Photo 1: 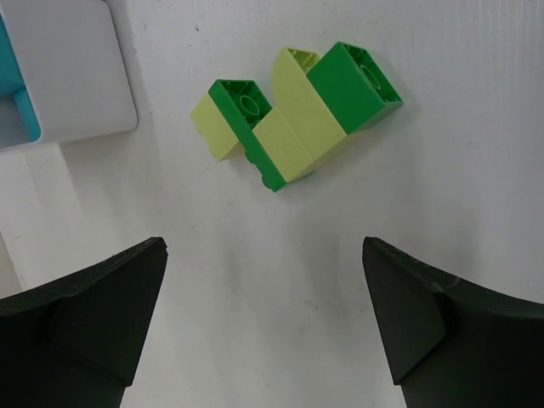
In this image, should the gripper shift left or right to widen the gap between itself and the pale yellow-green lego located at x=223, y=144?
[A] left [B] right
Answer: [B]
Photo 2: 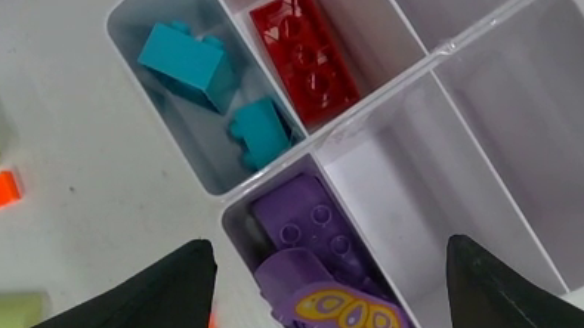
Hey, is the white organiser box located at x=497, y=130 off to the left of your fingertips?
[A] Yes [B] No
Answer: [B]
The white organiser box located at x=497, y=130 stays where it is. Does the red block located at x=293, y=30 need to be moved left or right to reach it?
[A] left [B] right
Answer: [B]
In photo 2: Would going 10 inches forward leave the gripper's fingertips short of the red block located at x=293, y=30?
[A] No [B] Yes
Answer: [A]
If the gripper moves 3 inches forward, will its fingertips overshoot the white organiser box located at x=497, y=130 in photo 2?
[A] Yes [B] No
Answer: [B]
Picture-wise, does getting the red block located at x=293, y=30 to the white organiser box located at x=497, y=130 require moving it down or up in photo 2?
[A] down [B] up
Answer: [A]
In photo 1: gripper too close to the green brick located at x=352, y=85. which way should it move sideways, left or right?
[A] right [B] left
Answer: [B]
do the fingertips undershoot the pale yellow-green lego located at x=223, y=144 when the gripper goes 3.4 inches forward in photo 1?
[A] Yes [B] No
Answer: [B]
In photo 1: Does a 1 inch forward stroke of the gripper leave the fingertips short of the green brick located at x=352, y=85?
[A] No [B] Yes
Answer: [B]
